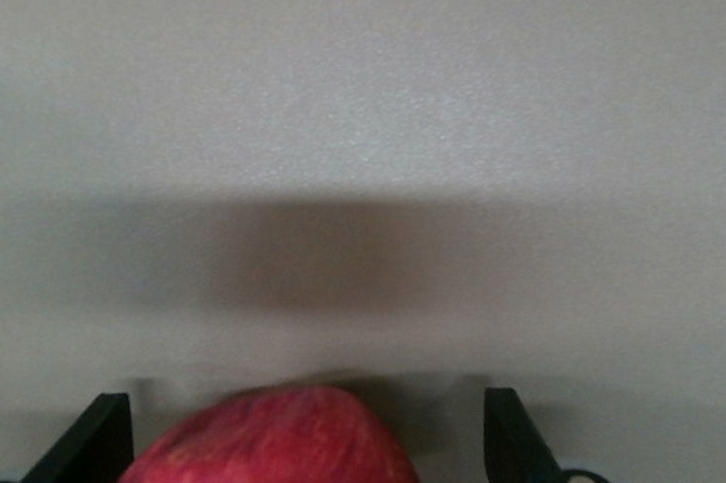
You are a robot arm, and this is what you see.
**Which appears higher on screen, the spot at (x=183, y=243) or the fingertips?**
the spot at (x=183, y=243)

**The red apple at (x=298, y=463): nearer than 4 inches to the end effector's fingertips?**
yep

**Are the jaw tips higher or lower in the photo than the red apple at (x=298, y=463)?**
higher

